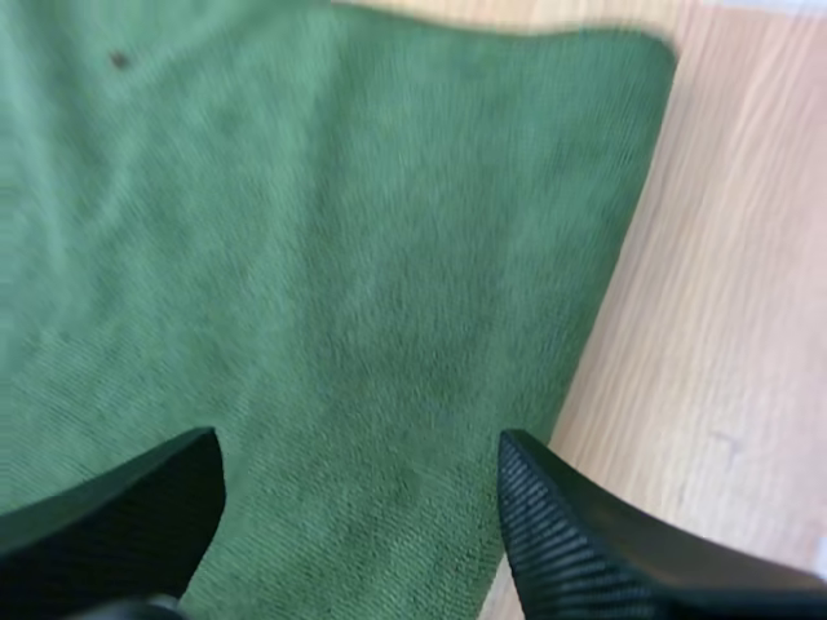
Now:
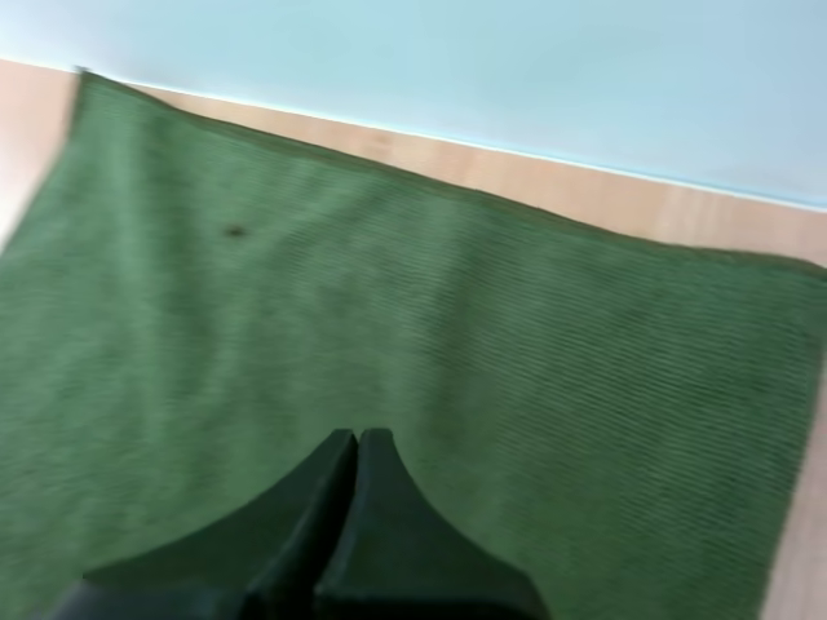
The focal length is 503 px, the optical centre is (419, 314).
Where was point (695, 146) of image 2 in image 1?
out of view
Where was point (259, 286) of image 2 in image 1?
[147, 111]
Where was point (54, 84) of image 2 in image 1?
out of view
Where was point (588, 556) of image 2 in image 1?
[448, 320]
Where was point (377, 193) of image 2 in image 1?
[259, 7]
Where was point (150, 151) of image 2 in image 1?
out of view
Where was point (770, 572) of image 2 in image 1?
[599, 316]
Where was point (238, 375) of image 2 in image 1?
[134, 198]
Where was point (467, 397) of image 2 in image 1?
[344, 195]
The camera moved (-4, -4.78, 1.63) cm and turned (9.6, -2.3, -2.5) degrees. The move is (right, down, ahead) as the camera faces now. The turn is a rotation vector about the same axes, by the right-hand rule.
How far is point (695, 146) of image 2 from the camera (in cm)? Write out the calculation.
Match in image 1: out of view, so can't triangulate
Depth by eye ≈ 18.1 cm
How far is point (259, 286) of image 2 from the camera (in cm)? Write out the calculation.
Match in image 1: (147, 111)
Lens distortion: small
Without the rotation = (147, 111) rotated by (-9.6, 2.3, 2.5) degrees = (192, 196)
Disparity in y = 196 - 286 = -90 px
Pixels from centre = 196 - 314 = -118 px
Depth = (focal length · move down - pixels from centre · move ahead) / disparity = (503 · (-4.78) - (-118) · 1.63) / (-90) = (-2404.34 - (-192.34)) / (-90) = -2212 / (-90) = 24.6 cm
